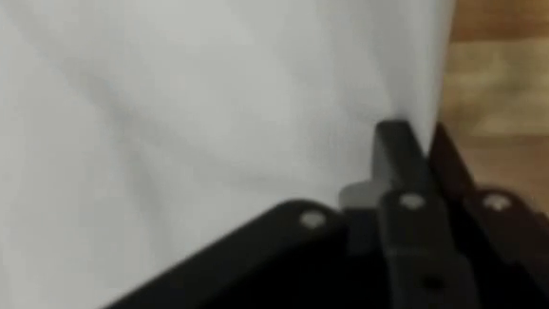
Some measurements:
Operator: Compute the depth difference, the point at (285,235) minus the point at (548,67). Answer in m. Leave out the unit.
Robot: -0.055
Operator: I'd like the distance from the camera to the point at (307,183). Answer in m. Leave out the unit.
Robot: 0.191
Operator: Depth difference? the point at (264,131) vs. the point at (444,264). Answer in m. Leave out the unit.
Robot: 0.086
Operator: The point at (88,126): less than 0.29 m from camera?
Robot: yes
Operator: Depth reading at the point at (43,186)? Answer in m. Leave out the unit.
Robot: 0.211
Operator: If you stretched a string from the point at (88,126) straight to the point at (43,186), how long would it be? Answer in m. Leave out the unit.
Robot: 0.027
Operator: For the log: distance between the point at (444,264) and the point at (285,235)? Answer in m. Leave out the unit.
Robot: 0.027
